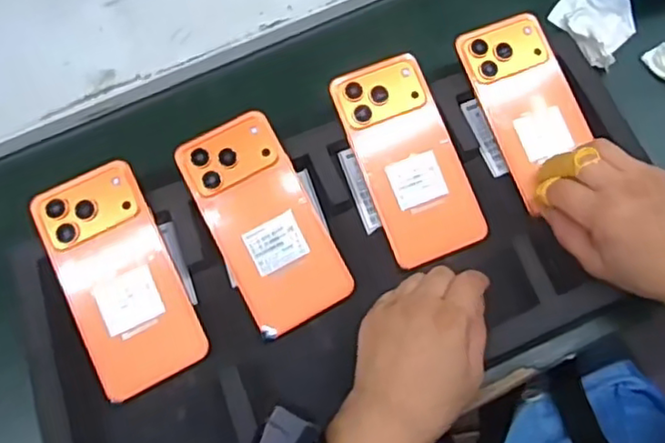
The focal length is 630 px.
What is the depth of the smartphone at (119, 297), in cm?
46.3
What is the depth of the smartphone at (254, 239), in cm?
48.0
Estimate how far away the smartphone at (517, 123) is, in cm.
52.6
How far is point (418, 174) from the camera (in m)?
0.50
